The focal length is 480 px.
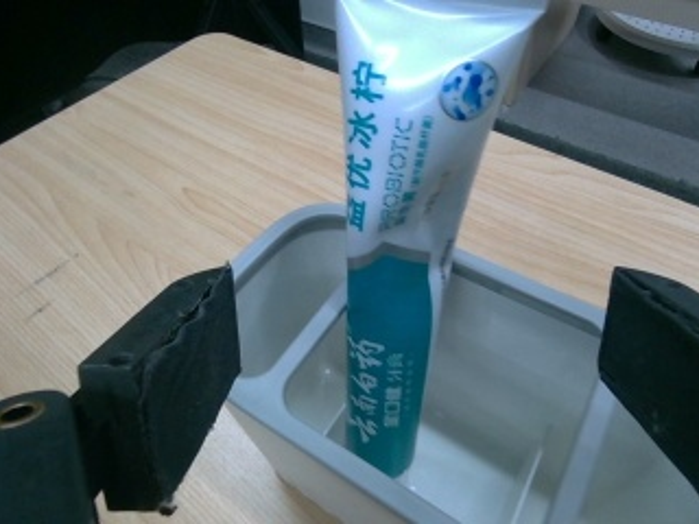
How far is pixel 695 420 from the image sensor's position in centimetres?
6.9

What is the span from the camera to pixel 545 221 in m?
0.31

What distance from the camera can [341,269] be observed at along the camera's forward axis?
18.1 centimetres

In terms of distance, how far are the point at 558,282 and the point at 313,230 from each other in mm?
179

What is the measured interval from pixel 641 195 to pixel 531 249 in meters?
0.10

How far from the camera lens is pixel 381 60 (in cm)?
9.8

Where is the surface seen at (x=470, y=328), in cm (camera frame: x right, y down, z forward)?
(4.4, 2.4, 16.9)

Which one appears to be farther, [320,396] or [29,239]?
[29,239]

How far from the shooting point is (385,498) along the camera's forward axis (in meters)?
0.11

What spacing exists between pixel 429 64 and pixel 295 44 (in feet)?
4.64

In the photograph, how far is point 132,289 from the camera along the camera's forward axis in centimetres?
29.6

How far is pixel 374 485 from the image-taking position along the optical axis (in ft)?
0.37

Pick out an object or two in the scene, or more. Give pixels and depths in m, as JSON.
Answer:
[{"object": "grey square cup", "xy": [278, 271], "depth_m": 0.170}]

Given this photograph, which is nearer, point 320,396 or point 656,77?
point 320,396

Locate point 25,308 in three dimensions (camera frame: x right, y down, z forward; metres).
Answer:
(-0.191, 0.028, 0.292)

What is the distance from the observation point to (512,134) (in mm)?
1290

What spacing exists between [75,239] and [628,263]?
0.36 m

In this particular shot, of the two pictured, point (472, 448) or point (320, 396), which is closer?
point (320, 396)
